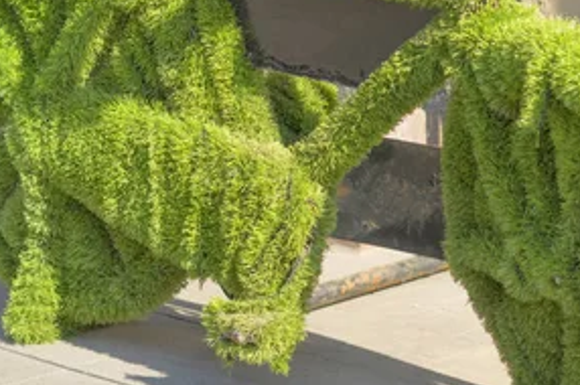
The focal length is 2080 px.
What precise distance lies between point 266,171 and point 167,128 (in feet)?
1.00

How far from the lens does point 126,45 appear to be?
16.8ft

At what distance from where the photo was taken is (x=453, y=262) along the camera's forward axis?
15.3ft

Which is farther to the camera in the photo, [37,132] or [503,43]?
[37,132]

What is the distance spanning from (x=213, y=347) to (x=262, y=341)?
0.14 meters

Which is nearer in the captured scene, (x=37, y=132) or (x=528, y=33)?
(x=528, y=33)

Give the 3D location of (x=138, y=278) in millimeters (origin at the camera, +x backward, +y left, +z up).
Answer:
(-5219, 377, -215)

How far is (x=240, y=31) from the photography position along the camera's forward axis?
502 cm

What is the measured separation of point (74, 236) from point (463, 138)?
118cm

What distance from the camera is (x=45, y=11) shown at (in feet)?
17.3

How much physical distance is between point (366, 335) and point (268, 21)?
100 cm

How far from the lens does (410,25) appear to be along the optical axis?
15.5 feet

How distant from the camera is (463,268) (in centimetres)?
464

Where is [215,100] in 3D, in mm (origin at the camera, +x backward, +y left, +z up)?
(-5007, 178, 222)

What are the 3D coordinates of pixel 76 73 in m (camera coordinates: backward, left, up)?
(-5.19, 0.53, 0.30)

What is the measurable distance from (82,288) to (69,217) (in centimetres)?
18

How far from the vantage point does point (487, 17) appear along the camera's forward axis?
4552mm

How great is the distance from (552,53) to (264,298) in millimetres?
966

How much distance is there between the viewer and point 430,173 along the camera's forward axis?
504cm

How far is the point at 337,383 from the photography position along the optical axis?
5.10 metres
